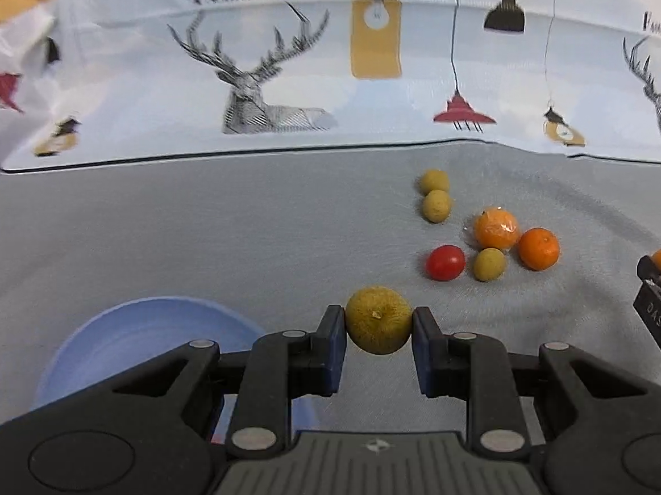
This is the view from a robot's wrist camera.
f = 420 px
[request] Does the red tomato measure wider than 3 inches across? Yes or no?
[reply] No.
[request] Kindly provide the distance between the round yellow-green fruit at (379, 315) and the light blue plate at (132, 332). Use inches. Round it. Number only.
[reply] 9
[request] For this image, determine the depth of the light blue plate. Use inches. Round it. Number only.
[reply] 10
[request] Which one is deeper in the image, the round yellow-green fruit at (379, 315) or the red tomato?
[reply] red tomato
